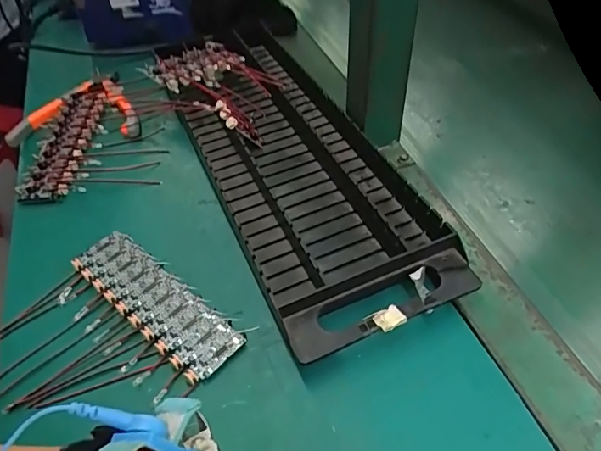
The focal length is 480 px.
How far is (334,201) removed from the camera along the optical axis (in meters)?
0.398

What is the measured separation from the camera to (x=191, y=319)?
0.332 meters

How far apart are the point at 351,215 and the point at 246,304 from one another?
0.112 meters

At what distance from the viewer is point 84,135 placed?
48.9 cm

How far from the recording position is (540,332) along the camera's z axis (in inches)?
12.30

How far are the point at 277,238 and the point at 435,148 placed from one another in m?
0.188

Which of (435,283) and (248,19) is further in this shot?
(248,19)

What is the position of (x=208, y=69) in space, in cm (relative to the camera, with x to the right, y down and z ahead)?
(-9.4, -15.9, 48.8)

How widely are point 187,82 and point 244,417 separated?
347 mm

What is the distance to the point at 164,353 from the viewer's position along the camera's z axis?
12.60 inches

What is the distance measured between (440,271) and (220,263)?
16.6cm

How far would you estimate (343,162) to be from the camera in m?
0.431

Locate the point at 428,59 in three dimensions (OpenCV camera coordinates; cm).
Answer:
(14.6, -19.0, 54.7)

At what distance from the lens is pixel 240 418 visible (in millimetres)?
285

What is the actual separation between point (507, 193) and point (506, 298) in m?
0.123

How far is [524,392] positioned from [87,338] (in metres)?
0.289

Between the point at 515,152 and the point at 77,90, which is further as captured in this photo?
the point at 77,90

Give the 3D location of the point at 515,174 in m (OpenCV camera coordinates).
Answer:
(0.199, -0.047, 0.442)

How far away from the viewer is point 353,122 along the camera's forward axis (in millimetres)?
416

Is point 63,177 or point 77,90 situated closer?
point 63,177

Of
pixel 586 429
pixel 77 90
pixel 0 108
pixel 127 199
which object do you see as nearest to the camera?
pixel 586 429

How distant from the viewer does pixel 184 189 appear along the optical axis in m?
0.432

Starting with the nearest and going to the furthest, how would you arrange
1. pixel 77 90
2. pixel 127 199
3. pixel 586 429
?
1. pixel 586 429
2. pixel 127 199
3. pixel 77 90
